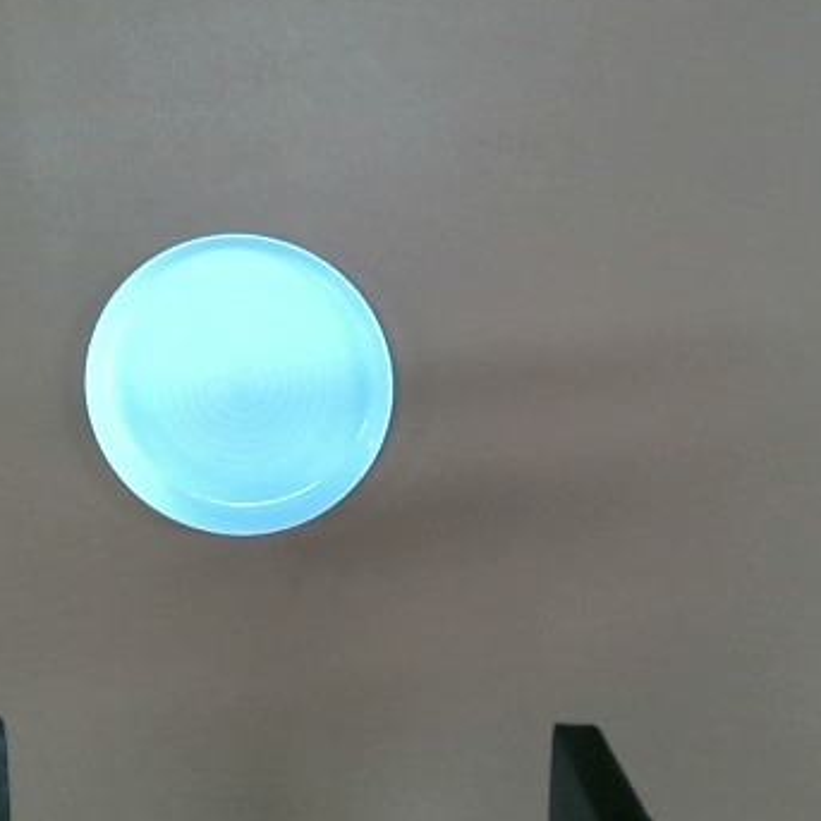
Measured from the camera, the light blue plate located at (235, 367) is 0.569 m away.
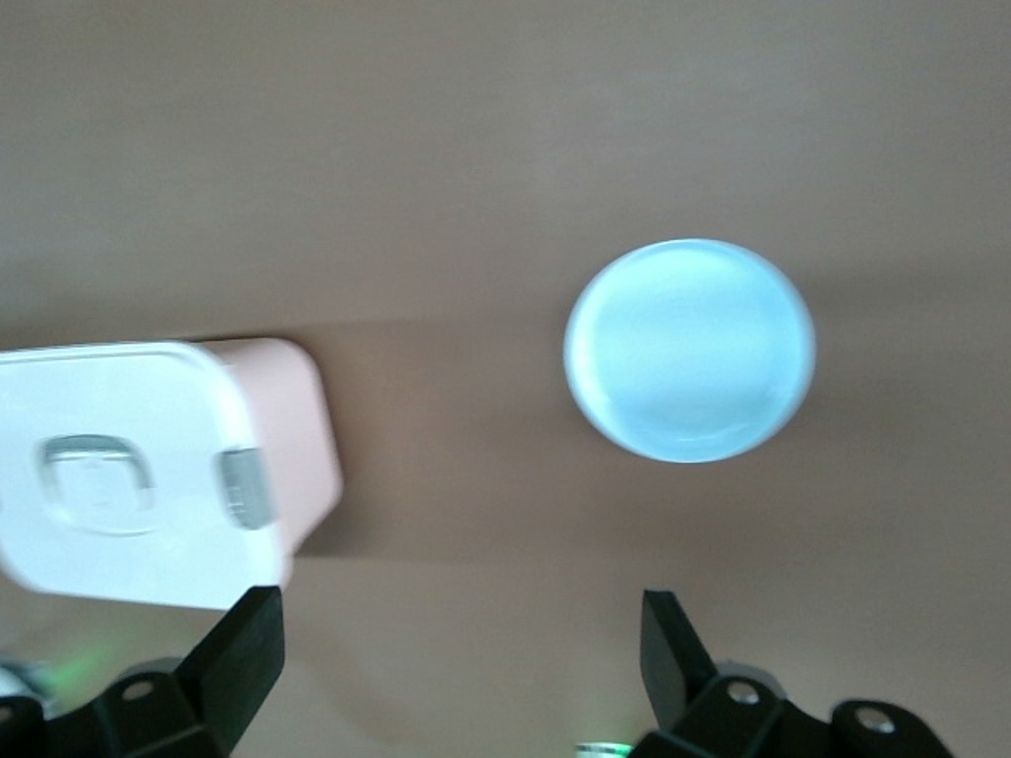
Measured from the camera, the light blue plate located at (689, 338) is 0.496 m away.
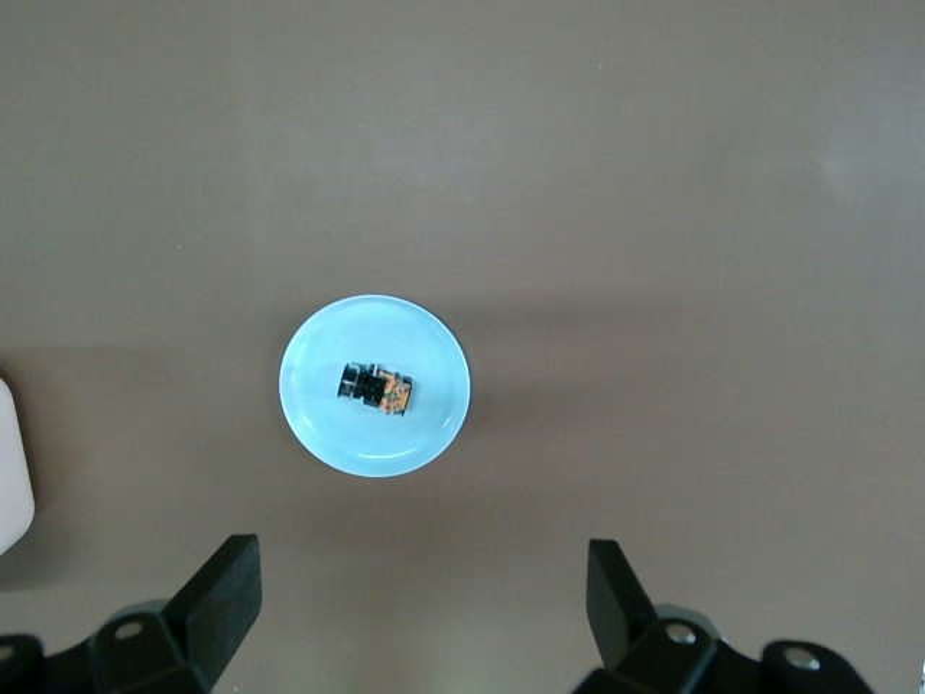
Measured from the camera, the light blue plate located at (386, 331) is 0.548 m away.
